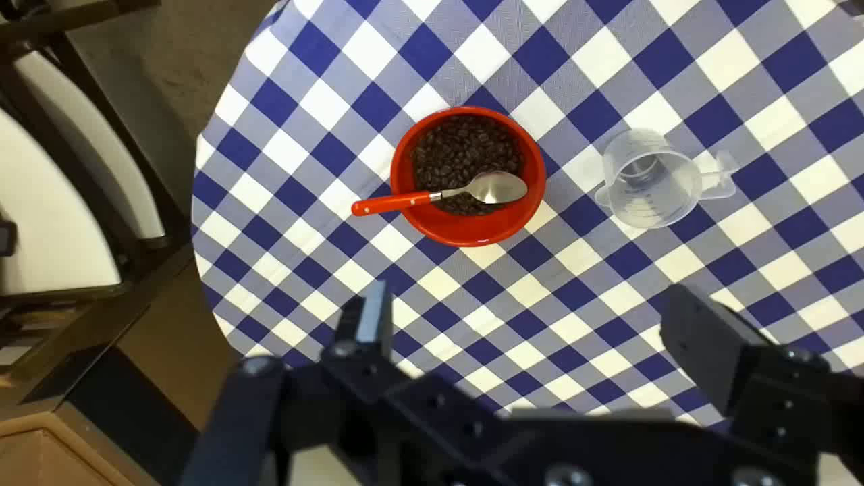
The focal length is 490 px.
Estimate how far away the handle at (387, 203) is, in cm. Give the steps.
Actual span ~ 8.8 cm
Edges: (352, 209), (430, 196)
Span in pixels = sqrt((430 - 352)**2 + (209 - 196)**2) = 79 px
Depth = focal length * actual span / span in pixels = 490 * 8.8 / 79 = 54.6 cm
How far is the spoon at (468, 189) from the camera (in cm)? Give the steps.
Actual span ~ 17.2 cm
Edges: (372, 198), (526, 184)
Span in pixels = sqrt((526 - 372)**2 + (198 - 184)**2) = 155 px
Depth = focal length * actual span / span in pixels = 490 * 17.2 / 155 = 54.4 cm
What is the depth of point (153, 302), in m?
1.316
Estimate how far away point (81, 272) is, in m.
1.005
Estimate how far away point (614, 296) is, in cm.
65.3
